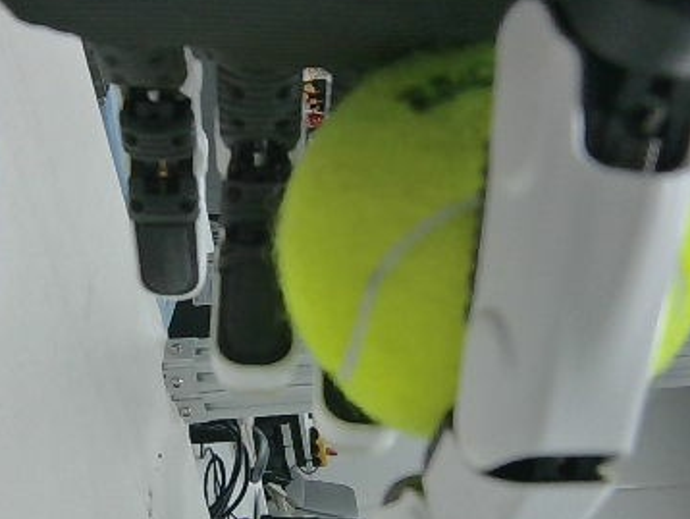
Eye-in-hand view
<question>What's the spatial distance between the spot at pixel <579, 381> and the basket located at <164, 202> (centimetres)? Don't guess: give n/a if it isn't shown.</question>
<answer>n/a</answer>
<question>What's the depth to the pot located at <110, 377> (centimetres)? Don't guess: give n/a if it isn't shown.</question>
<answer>n/a</answer>
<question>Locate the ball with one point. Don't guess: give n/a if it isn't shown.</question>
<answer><405, 267></answer>
